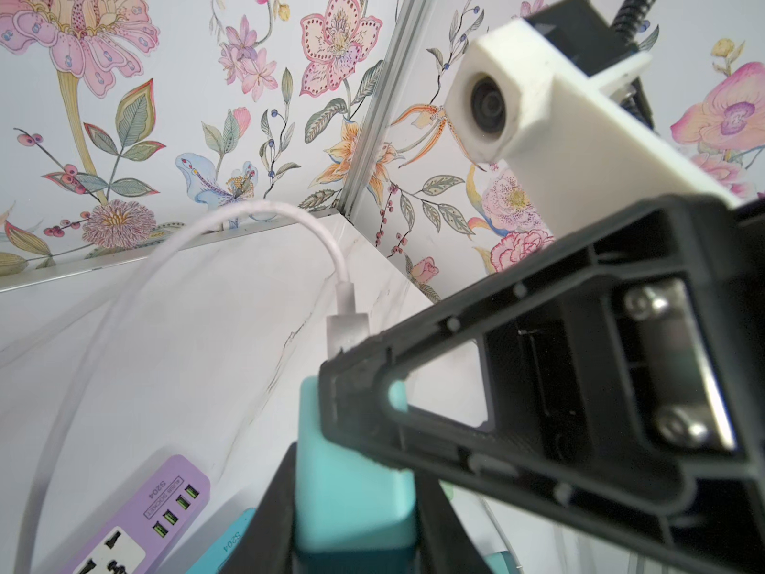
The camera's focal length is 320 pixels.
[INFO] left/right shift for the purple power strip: left: 17 cm
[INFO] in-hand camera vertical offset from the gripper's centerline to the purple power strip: down: 20 cm
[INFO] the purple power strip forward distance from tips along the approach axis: 8 cm
